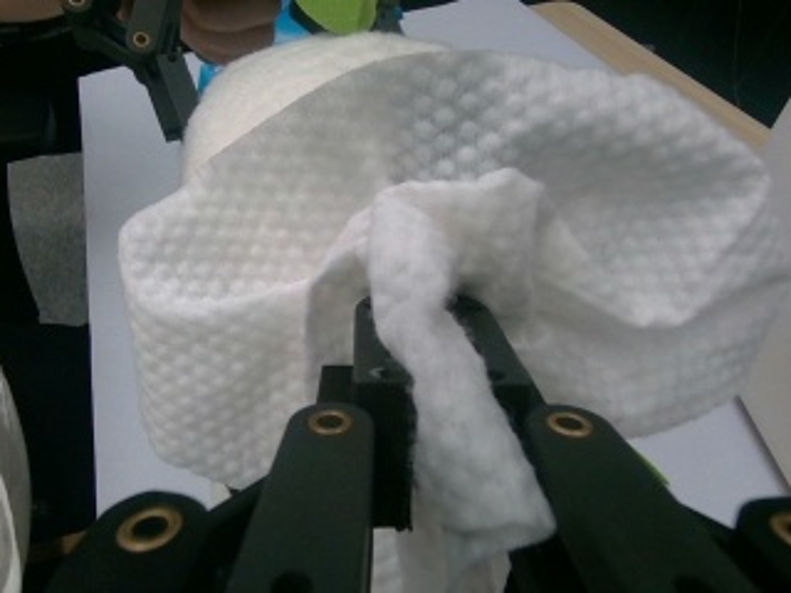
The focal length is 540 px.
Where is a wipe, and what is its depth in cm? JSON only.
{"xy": [517, 181], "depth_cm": 8.9}
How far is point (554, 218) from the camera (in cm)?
9.5
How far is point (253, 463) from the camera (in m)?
0.123
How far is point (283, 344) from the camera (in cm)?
10.6
